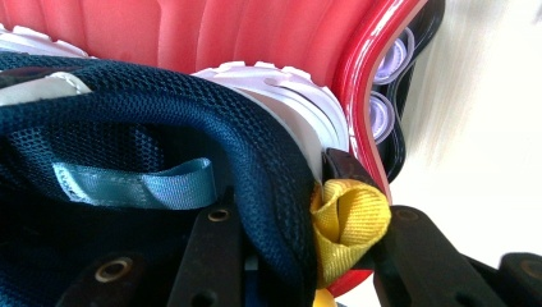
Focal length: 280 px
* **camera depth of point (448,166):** 40.2 cm
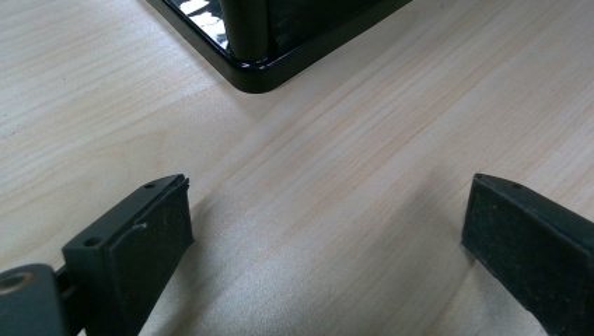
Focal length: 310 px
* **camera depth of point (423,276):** 9.4 cm
